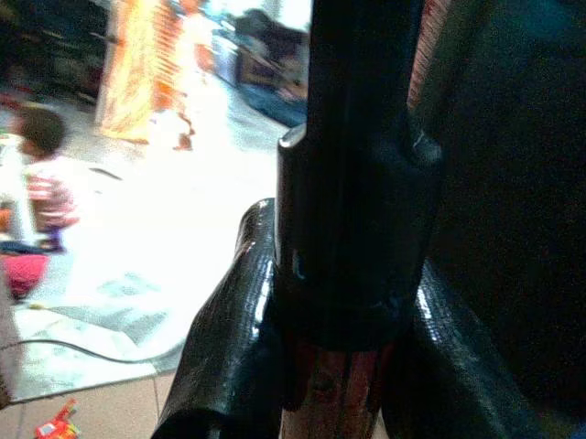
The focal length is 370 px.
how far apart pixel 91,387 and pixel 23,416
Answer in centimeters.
About 13.6 cm
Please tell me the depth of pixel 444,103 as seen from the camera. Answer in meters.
About 0.925 m
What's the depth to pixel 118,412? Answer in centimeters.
About 88.6 cm
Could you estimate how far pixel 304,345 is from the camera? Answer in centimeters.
About 6.1 cm
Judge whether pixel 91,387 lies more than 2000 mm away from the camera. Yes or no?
No
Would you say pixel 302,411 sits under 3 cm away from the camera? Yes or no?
No
